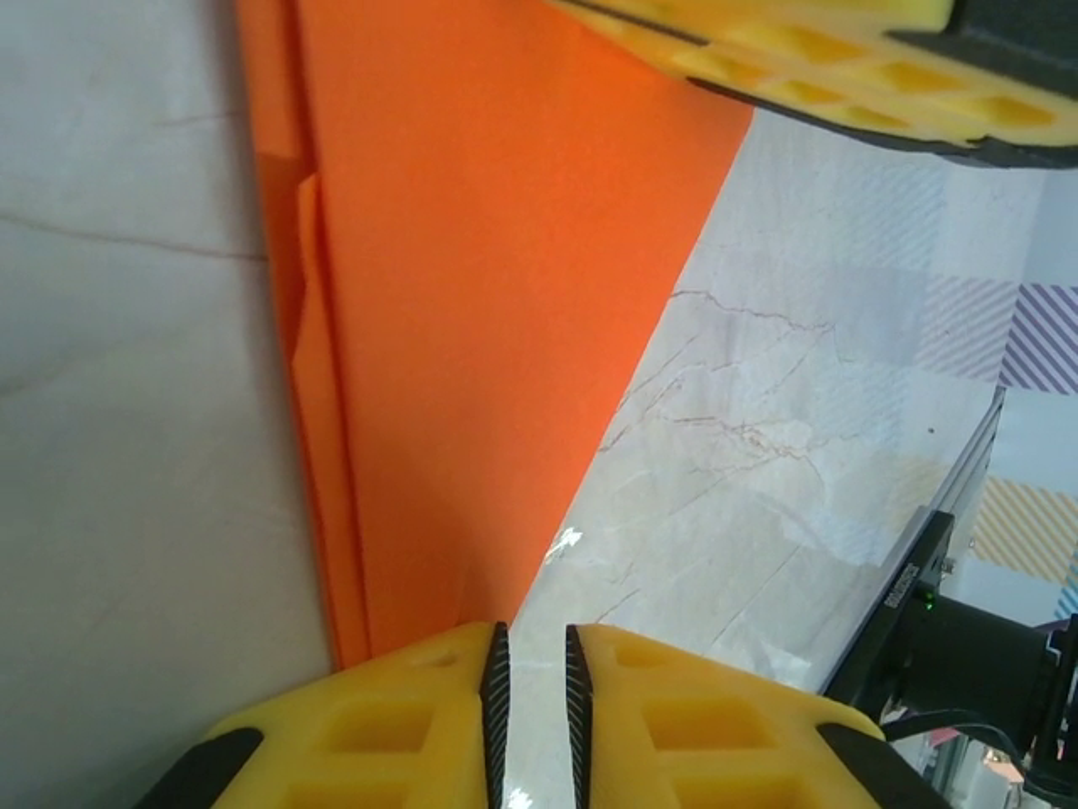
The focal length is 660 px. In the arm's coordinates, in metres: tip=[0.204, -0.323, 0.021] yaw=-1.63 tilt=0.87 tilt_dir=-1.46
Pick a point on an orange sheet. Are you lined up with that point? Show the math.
Orange sheet: pixel (489, 186)
Where the gripper would land if it went straight down: (494, 634)
Gap right in the picture ≈ -0.001 m
Gap up in the picture ≈ 0.063 m
Picture right, in the arm's axes = (cos(yaw), sin(yaw)) = (cos(-1.63), sin(-1.63)) = (-0.059, -0.998)
Picture up, in the arm's axes = (-sin(yaw), cos(yaw)) = (0.998, -0.059)
Move = gap right × picture right + gap up × picture up = -0.001 × (-0.059, -0.998) + 0.063 × (0.998, -0.059) = (0.063, -0.003) m
Target = tip + move = (0.204, -0.323) + (0.063, -0.003) = (0.267, -0.326) m
Distance to move = √(0.063² + (-0.003)²) = 0.063 m
Lined up (within 0.02 m)? 0.063 ≥ 0.02, so no
